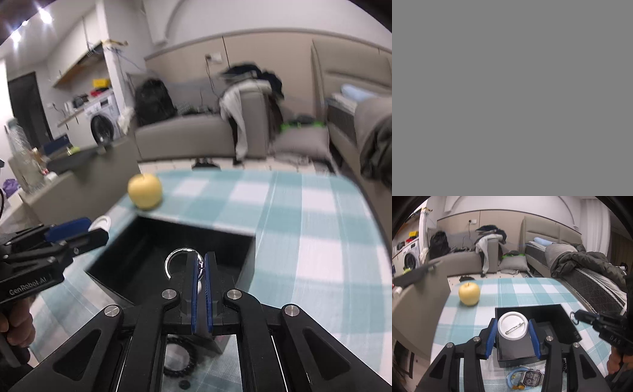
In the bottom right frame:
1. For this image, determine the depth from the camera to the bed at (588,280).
20.2 inches.
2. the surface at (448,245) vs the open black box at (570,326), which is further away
The surface at (448,245).
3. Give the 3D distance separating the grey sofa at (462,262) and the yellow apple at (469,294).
43.3 inches.
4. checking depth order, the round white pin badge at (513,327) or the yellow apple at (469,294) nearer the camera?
The round white pin badge.
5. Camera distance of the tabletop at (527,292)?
15.3 inches.
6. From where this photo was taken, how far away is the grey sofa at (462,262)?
42.5 inches.
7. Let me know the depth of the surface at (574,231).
58.6 inches.
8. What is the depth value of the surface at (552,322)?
10.1 inches.
